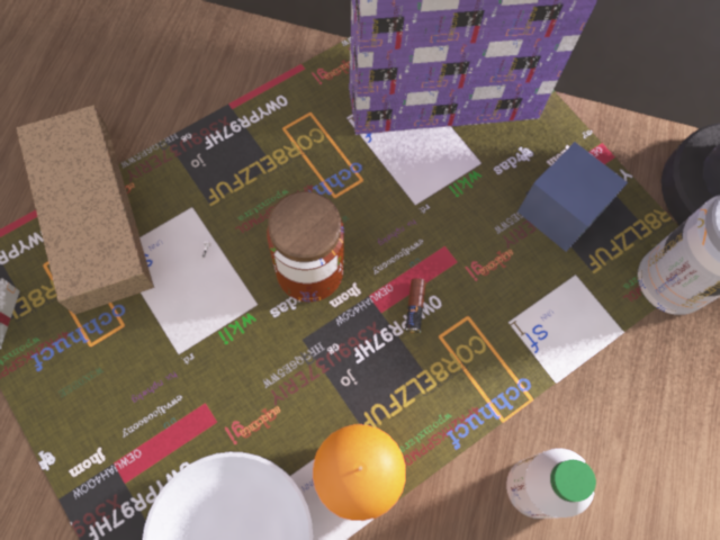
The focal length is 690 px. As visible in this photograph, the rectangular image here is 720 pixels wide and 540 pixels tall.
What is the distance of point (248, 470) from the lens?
58.2 cm

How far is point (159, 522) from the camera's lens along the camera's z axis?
561mm

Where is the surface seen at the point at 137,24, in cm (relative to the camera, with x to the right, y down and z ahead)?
(-24.6, -27.2, 75.8)

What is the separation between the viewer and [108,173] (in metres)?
0.647

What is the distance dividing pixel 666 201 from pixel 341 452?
16.39 inches

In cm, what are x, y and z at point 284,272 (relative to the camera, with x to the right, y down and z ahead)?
(-6.5, 0.2, 58.8)

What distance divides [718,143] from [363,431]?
17.99 inches

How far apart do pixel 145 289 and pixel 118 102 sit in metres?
0.215

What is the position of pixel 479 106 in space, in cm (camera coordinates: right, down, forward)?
(12.1, -16.5, 69.3)

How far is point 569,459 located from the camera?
504 millimetres

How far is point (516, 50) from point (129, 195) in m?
0.396

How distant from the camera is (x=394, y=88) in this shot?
646 millimetres

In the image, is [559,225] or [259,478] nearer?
[259,478]

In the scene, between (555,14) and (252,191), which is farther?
(252,191)

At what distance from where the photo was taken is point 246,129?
2.345ft

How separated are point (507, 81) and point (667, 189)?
19.6cm

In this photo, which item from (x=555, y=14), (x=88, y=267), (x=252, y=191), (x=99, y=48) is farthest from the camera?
(x=99, y=48)

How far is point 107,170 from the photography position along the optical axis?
648 millimetres

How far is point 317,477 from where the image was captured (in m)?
0.546

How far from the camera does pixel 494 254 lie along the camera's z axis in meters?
0.674

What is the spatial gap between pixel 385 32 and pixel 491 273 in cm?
24.8

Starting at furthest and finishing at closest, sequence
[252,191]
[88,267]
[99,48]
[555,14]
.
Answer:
[99,48], [252,191], [88,267], [555,14]
